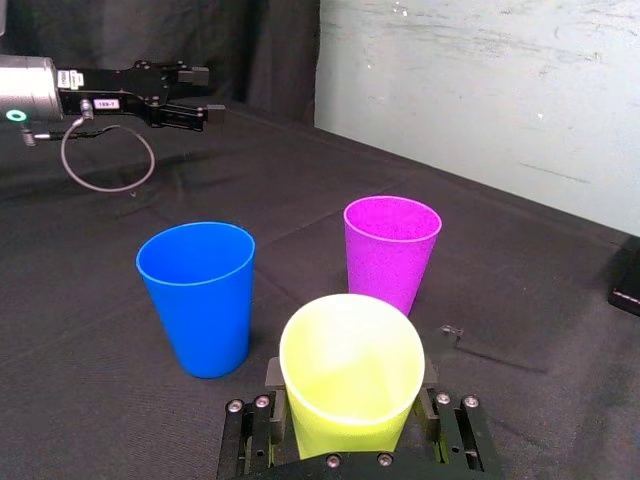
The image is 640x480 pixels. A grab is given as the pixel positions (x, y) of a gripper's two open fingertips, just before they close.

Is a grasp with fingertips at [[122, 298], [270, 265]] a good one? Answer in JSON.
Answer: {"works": true}

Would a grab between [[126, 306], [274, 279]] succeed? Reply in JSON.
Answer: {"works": true}

